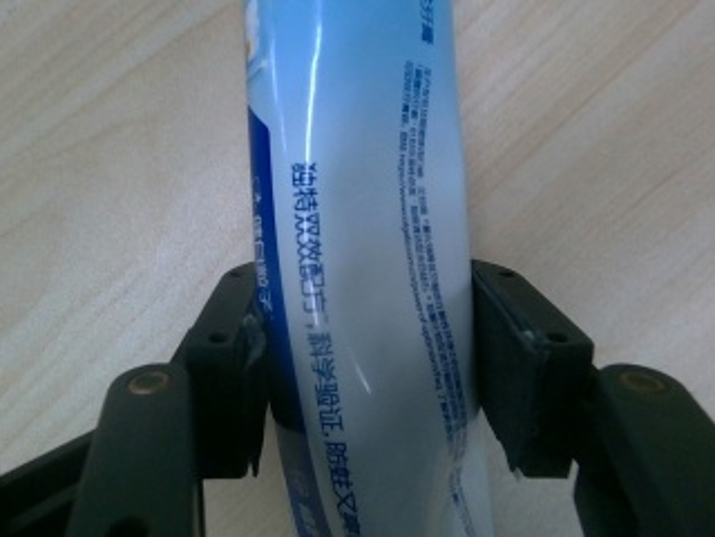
Seen from the camera, the tube at (363,168) lies at a depth of 3 inches.
The camera's distance to the surface at (557,365) comes out to 3 inches.
The surface at (206,426) has a depth from the camera of 3 inches.
The surface at (421,352) appears at a camera distance of 3 inches.
The camera's distance to the surface at (253,361) comes out to 3 inches.
